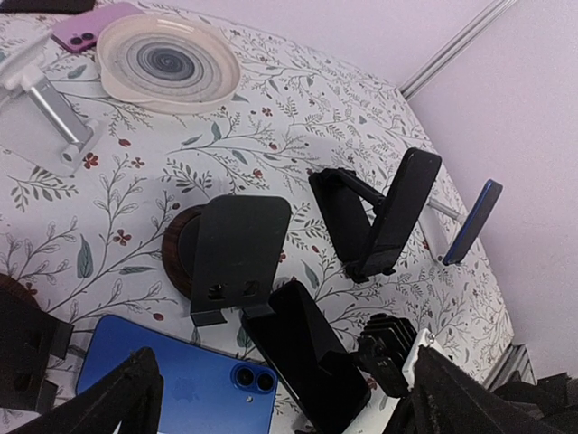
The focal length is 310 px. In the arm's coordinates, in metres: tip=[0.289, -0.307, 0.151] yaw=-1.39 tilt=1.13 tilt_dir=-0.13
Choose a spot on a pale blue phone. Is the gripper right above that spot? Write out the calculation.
Pale blue phone: pixel (215, 393)
Going straight down, the gripper lands at: (183, 376)
Gap right in the picture ≈ 0.025 m
Gap up in the picture ≈ -0.011 m
Picture right, in the arm's axes = (cos(yaw), sin(yaw)) = (cos(-1.39), sin(-1.39)) = (0.180, -0.984)
Picture up, in the arm's axes = (-sin(yaw), cos(yaw)) = (0.984, 0.180)
Move = gap right · picture right + gap up · picture up = 0.025 · (0.180, -0.984) + (-0.011) · (0.984, 0.180) = (-0.006, -0.027) m
Target = tip + move = (0.289, -0.307) + (-0.006, -0.027) = (0.283, -0.334) m
Length of the move = √((-0.006)² + (-0.027)²) = 0.028 m
Lined up (within 0.02 m)? 0.028 ≥ 0.02, so no
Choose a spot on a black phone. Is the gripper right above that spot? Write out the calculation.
Black phone: pixel (295, 339)
Going straight down, the gripper lands at: (183, 376)
Gap right in the picture ≈ 0.095 m
Gap up in the picture ≈ 0.040 m
Picture right, in the arm's axes = (cos(yaw), sin(yaw)) = (cos(-1.39), sin(-1.39)) = (0.180, -0.984)
Picture up, in the arm's axes = (-sin(yaw), cos(yaw)) = (0.984, 0.180)
Move = gap right · picture right + gap up · picture up = 0.095 · (0.180, -0.984) + 0.040 · (0.984, 0.180) = (0.056, -0.086) m
Target = tip + move = (0.289, -0.307) + (0.056, -0.086) = (0.345, -0.393) m
Length of the move = √(0.056² + (-0.086)²) = 0.103 m
Lined up (within 0.02 m)? 0.103 ≥ 0.02, so no
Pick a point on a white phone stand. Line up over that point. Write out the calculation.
White phone stand: pixel (42, 130)
Going straight down, the gripper lands at: (183, 376)
Gap right in the picture ≈ -0.173 m
Gap up in the picture ≈ 0.173 m
Picture right, in the arm's axes = (cos(yaw), sin(yaw)) = (cos(-1.39), sin(-1.39)) = (0.180, -0.984)
Picture up, in the arm's axes = (-sin(yaw), cos(yaw)) = (0.984, 0.180)
Move = gap right · picture right + gap up · picture up = -0.173 · (0.180, -0.984) + 0.173 · (0.984, 0.180) = (0.139, 0.201) m
Target = tip + move = (0.289, -0.307) + (0.139, 0.201) = (0.428, -0.106) m
Length of the move = √(0.139² + 0.201²) = 0.244 m
Lined up already (within 0.02 m)? 0.244 ≥ 0.02, so no
